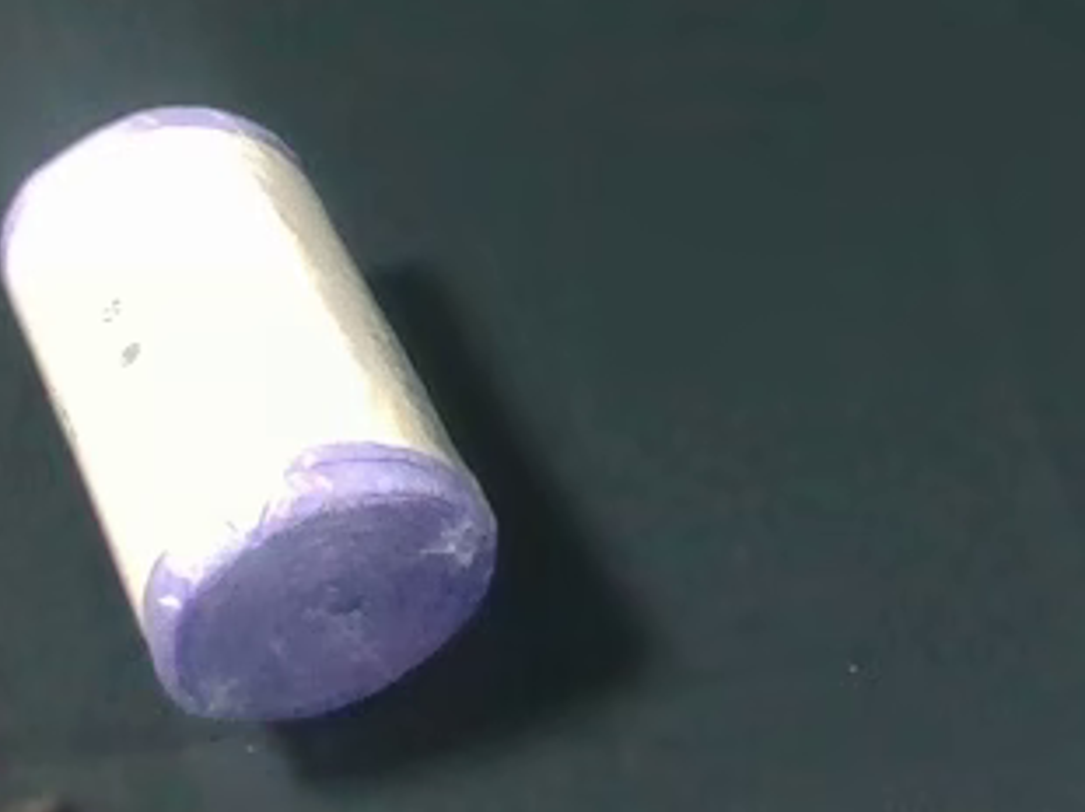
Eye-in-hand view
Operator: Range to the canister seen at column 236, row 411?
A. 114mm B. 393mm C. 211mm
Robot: B. 393mm
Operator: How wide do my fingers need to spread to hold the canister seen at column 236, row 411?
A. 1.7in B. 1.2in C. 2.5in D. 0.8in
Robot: C. 2.5in
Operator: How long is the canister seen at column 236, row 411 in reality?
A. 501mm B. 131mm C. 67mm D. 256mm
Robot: B. 131mm
